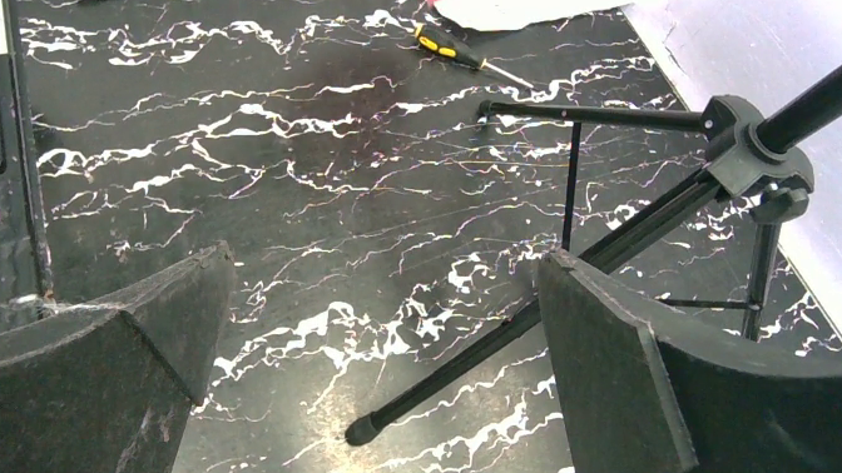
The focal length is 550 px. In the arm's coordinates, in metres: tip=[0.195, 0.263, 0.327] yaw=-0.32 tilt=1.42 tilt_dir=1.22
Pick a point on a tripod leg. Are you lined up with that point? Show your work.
Tripod leg: at (766, 248)
Spot straight below the gripper: (303, 424)
Offset right in the picture: about 0.274 m
Offset up in the picture: about 0.086 m
Picture right, in the arm's axes = (cos(yaw), sin(yaw)) = (cos(-0.32), sin(-0.32)) = (0.949, -0.315)
Picture up, in the arm's axes = (-sin(yaw), cos(yaw)) = (0.315, 0.949)
Move = offset right * picture right + offset up * picture up = 0.274 * (0.949, -0.315) + 0.086 * (0.315, 0.949) = (0.287, -0.005) m
Goal = tip + move = (0.195, 0.263) + (0.287, -0.005) = (0.482, 0.258) m
Distance to move = sqrt(0.287^2 + (-0.005)^2) = 0.287 m
Lined up (within 0.02 m)? 0.287 >= 0.02, so no
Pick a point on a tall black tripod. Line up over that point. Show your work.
Tall black tripod: at (758, 164)
Spot straight below the gripper: (303, 424)
Offset right in the picture: about 0.203 m
Offset up in the picture: about 0.092 m
Picture right, in the arm's axes = (cos(yaw), sin(yaw)) = (cos(-0.32), sin(-0.32)) = (0.949, -0.315)
Picture up, in the arm's axes = (-sin(yaw), cos(yaw)) = (0.315, 0.949)
Move = offset right * picture right + offset up * picture up = 0.203 * (0.949, -0.315) + 0.092 * (0.315, 0.949) = (0.222, 0.023) m
Goal = tip + move = (0.195, 0.263) + (0.222, 0.023) = (0.417, 0.286) m
Distance to move = sqrt(0.222^2 + 0.023^2) = 0.223 m
Lined up before the move (within 0.02 m)? 0.223 >= 0.02, so no
